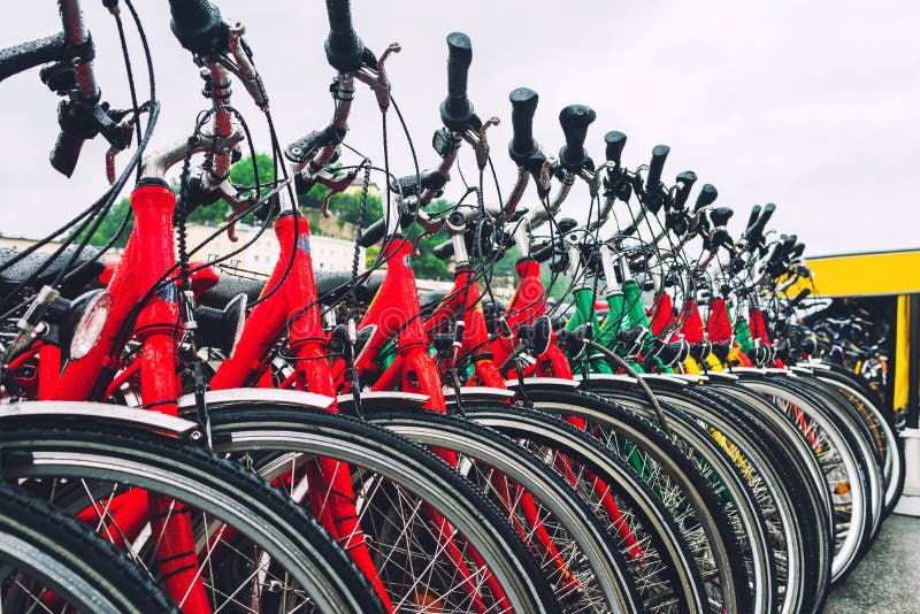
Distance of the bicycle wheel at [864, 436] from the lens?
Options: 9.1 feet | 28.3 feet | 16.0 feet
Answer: 9.1 feet
